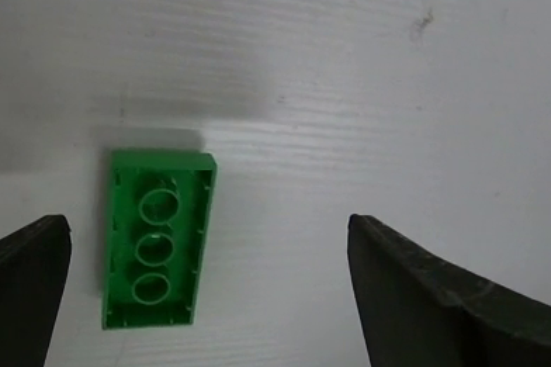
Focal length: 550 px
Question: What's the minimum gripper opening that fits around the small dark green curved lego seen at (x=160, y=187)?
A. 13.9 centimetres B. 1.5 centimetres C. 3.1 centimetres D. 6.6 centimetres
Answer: C. 3.1 centimetres

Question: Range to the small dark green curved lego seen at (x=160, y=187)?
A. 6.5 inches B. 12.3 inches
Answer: A. 6.5 inches

